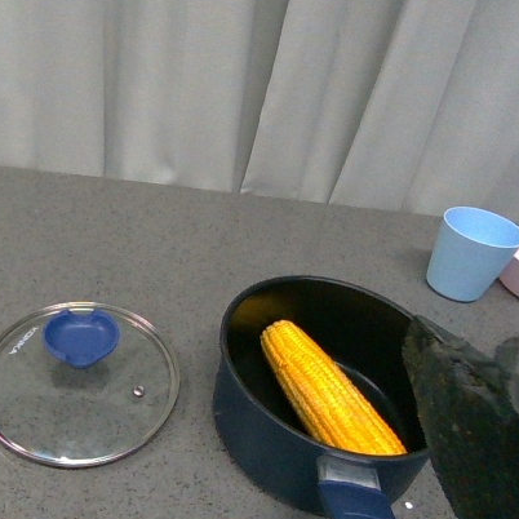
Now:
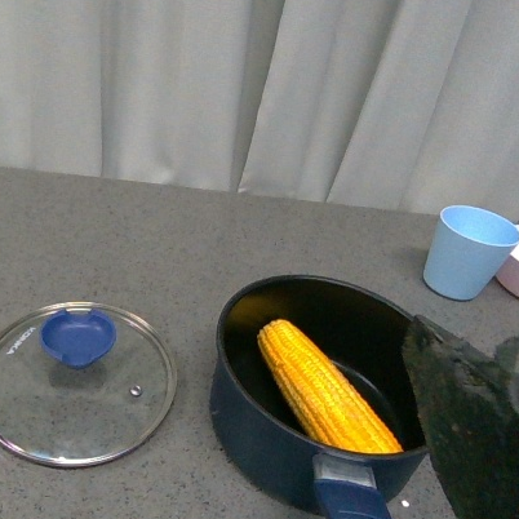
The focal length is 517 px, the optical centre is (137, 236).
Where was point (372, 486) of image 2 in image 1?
[376, 487]
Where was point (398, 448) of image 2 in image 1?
[402, 450]
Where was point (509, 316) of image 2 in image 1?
[512, 318]
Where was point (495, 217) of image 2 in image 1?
[498, 218]
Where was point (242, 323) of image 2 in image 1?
[245, 324]
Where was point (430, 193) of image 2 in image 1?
[433, 194]
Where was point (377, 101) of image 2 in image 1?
[380, 102]
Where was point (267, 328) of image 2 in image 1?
[271, 329]
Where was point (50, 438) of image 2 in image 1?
[53, 438]
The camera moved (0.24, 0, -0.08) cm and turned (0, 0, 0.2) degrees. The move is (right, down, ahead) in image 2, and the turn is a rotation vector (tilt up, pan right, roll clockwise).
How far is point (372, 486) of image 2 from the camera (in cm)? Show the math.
In image 1: (376, 487)
Lens distortion: small
Corrected for the turn = (376, 487) rotated by (0, 0, -0.2) degrees = (377, 486)
Shift in x = 377 - 372 = 5 px, too small to triangulate
Depth: about 29.4 cm
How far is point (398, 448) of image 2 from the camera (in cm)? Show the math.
In image 1: (402, 450)
Lens distortion: small
Corrected for the turn = (402, 450) rotated by (0, 0, -0.2) degrees = (403, 449)
Shift in x = 403 - 398 = 5 px, too small to triangulate
Depth: about 33.5 cm
